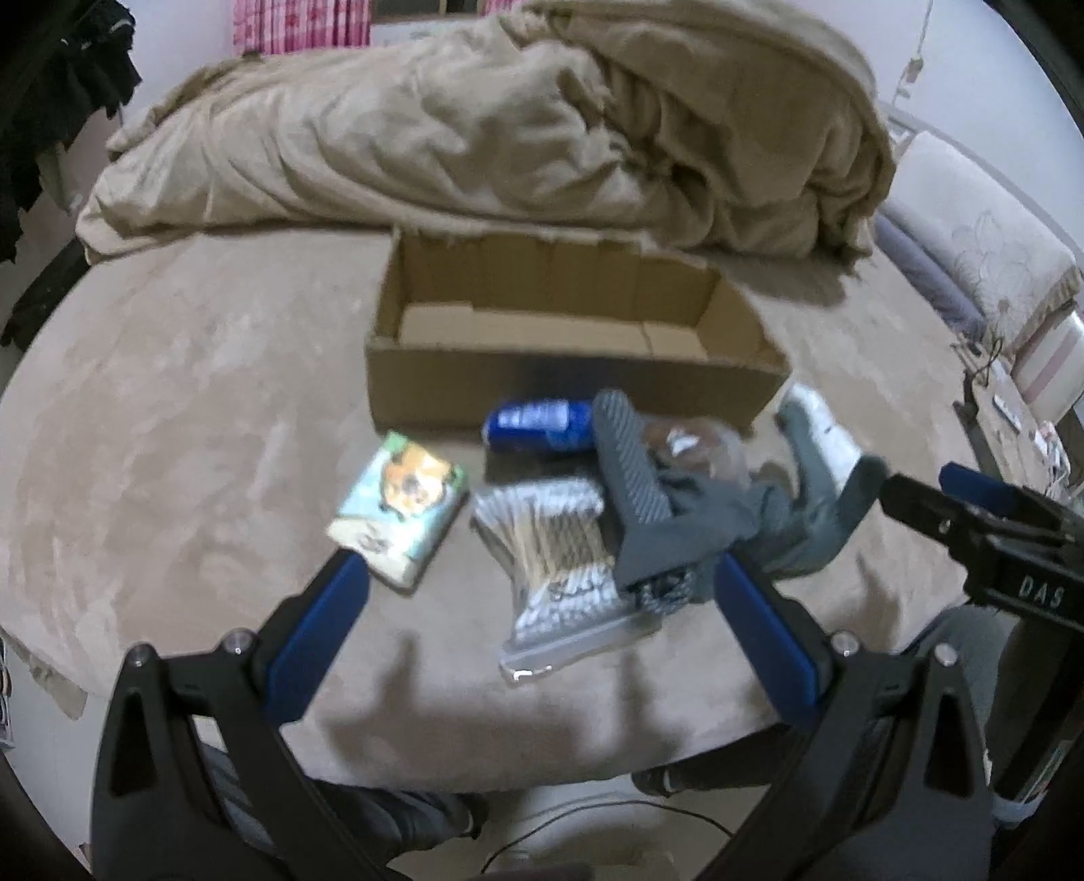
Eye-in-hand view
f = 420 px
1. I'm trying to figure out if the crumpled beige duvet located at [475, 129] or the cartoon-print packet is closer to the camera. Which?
The cartoon-print packet is nearer.
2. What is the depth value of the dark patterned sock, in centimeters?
18.4 cm, roughly.
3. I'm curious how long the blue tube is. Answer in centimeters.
Maybe 5.1 cm.
